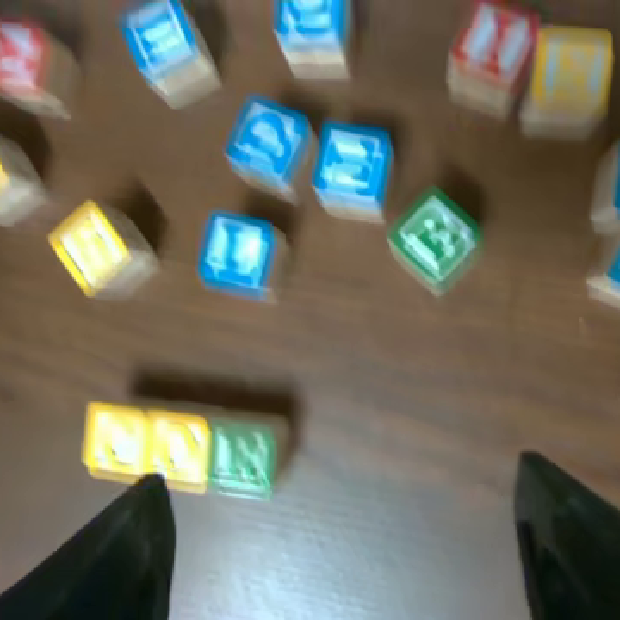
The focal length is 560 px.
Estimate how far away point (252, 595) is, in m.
0.277
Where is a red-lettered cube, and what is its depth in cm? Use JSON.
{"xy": [31, 71], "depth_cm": 27.3}
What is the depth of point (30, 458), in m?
0.300
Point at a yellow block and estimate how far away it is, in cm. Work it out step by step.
Pixel: (88, 247)
Edges: (67, 217), (113, 278)
Size in pixels = √((113 − 67)² + (278 − 217)²) = 76 px
Real size ≈ 3.6 cm
Distance = focal length × real size ÷ size in pixels = 560 × 3.6 ÷ 76 = 26.5 cm
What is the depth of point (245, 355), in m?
0.281
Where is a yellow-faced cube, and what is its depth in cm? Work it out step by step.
Pixel: (181, 429)
Edges: (148, 452), (209, 452)
Size in pixels = 209 − 148 = 61 px
Real size ≈ 2.9 cm
Distance = focal length × real size ÷ size in pixels = 560 × 2.9 ÷ 61 = 26.6 cm
